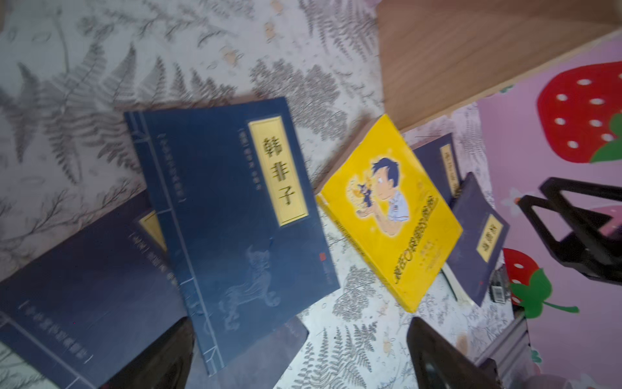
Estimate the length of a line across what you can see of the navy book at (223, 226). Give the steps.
Physical size: about 12.7 cm
Edge pixels: (166, 244), (313, 198)
Size in pixels = sqrt((313 - 166)^2 + (244 - 198)^2) = 154 px
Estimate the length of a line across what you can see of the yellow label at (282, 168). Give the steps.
Physical size: about 3.2 cm
Edge pixels: (263, 174), (294, 165)
Size in pixels = sqrt((294 - 263)^2 + (174 - 165)^2) = 32 px
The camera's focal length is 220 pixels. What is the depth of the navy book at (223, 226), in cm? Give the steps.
Distance = focal length * physical size / size in pixels = 220 * 12.7 / 154 = 18.1 cm
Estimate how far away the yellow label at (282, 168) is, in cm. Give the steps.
Distance = focal length * physical size / size in pixels = 220 * 3.2 / 32 = 22.0 cm
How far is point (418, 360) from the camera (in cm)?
8.2
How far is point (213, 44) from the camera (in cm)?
20.8
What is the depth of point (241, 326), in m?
0.172
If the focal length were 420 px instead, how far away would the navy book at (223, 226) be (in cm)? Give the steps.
Distance = focal length * physical size / size in pixels = 420 * 12.7 / 154 = 34.6 cm
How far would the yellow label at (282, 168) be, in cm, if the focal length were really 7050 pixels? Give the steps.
Distance = focal length * physical size / size in pixels = 7050 * 3.2 / 32 = 705.0 cm
